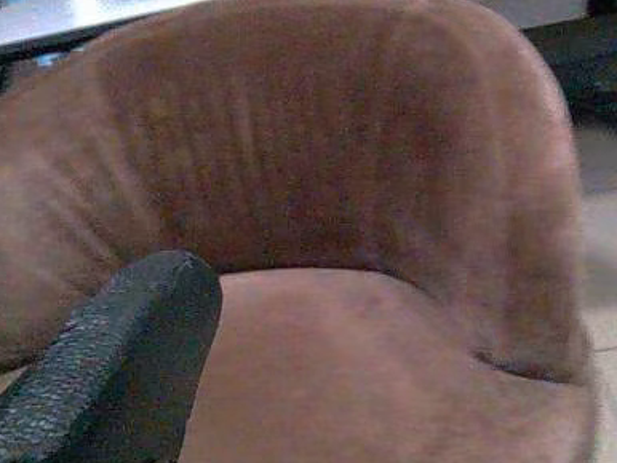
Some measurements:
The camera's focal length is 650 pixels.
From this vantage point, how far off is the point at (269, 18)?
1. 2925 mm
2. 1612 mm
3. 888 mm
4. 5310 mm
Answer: 3.
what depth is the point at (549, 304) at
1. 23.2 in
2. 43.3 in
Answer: 1.
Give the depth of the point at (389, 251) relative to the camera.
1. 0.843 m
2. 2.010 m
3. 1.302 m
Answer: 1.
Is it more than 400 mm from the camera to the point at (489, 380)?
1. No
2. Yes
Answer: 2.
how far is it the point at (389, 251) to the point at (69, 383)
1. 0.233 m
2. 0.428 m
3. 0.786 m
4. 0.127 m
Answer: 3.
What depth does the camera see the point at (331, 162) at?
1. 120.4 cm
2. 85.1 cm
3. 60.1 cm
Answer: 2.
